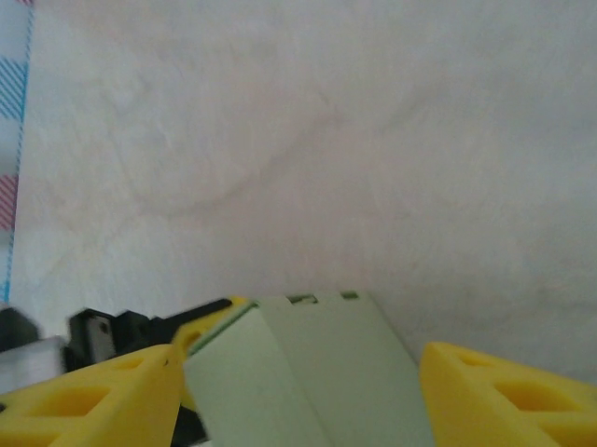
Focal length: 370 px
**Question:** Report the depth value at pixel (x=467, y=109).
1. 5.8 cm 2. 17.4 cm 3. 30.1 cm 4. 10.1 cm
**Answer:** 2

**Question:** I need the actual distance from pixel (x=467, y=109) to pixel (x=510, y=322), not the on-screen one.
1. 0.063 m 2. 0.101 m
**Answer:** 2

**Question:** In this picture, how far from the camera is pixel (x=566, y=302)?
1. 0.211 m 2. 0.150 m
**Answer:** 2

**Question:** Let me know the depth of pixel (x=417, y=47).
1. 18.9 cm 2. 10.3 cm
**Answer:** 1

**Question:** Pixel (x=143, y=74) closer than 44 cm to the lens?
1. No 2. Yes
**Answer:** 2

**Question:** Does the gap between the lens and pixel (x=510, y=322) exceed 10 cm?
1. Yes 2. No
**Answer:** 1

